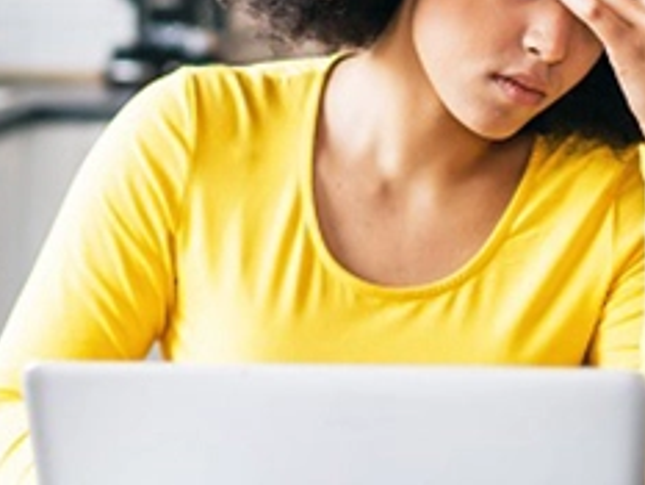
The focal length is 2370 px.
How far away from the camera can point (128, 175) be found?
1.81 m

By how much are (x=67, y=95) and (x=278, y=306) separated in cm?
266

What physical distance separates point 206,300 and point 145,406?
2.14ft

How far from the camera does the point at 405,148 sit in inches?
73.1

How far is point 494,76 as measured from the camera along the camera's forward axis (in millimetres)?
1683

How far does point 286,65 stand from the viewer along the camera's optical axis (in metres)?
2.00

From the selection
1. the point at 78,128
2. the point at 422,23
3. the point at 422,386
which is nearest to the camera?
the point at 422,386

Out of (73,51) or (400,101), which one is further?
(73,51)

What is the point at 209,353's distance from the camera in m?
1.80

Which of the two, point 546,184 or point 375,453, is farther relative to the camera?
point 546,184

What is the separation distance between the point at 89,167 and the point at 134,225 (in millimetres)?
86

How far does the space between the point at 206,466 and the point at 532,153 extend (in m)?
0.77

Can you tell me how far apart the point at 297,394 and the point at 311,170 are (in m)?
0.70

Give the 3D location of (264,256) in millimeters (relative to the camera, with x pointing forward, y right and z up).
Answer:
(1793, -44, -10)

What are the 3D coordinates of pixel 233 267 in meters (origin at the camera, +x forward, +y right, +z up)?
(1.80, -0.07, -0.02)

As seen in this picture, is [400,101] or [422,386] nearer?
[422,386]

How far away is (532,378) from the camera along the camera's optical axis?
3.76 feet

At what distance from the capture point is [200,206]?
5.95 feet

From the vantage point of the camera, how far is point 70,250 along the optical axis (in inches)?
70.4

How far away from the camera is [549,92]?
5.57 ft

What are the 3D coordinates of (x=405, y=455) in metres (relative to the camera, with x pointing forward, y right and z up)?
(1.15, 0.04, -0.10)

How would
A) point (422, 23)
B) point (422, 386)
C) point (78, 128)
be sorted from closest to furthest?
1. point (422, 386)
2. point (422, 23)
3. point (78, 128)

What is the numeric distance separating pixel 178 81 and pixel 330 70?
0.14 meters
